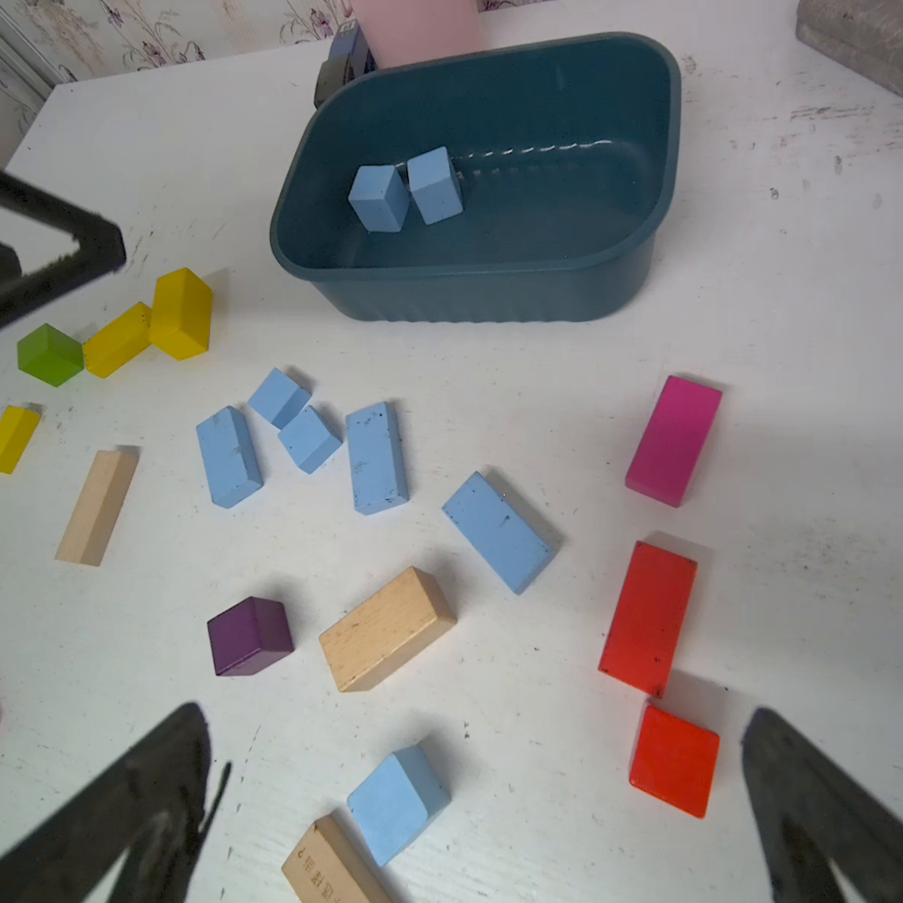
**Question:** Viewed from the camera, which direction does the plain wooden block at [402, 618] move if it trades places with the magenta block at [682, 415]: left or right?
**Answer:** right

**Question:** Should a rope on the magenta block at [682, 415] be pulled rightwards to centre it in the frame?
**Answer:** no

